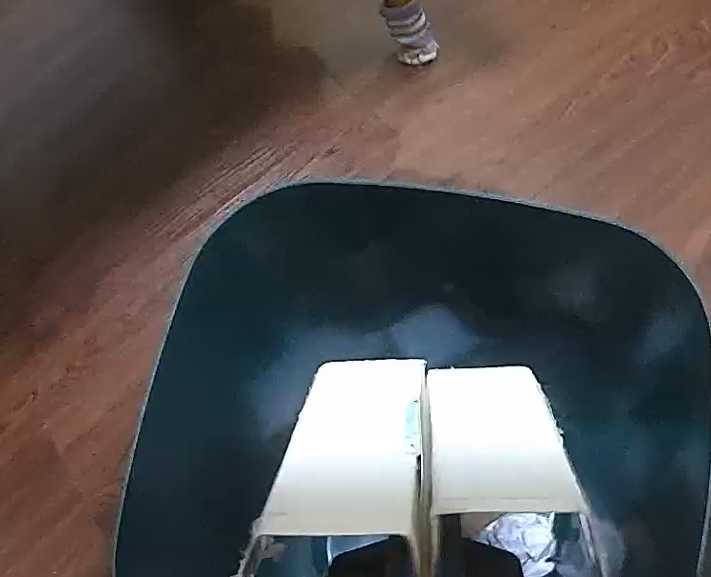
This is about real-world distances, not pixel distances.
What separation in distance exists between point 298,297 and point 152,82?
555 millimetres

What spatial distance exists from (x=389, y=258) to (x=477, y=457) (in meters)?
0.201

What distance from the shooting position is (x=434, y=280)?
321 millimetres

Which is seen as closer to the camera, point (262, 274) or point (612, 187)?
point (262, 274)

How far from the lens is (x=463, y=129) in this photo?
607 mm

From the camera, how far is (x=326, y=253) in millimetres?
303

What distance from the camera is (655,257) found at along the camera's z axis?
219mm

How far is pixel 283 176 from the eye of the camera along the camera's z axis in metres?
0.625

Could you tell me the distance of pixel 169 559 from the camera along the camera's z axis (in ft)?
0.786

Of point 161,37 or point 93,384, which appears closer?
point 93,384

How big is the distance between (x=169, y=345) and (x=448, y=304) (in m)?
0.175

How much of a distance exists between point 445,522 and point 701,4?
0.831 metres

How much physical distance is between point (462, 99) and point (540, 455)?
575mm

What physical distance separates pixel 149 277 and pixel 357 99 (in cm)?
30.2

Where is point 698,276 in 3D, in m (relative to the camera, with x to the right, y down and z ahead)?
(0.325, -0.018, 0.494)

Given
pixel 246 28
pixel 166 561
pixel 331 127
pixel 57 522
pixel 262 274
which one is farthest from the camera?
pixel 246 28

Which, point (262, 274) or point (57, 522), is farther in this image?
point (57, 522)

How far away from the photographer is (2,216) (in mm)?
707

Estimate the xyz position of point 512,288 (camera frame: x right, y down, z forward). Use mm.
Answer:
(84, -1, 309)

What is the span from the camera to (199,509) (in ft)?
0.881

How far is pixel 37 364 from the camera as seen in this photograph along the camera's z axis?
0.602 meters

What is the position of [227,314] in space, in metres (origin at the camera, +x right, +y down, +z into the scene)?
(-0.063, 0.012, 0.283)

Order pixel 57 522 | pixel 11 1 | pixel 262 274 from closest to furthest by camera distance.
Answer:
1. pixel 262 274
2. pixel 57 522
3. pixel 11 1
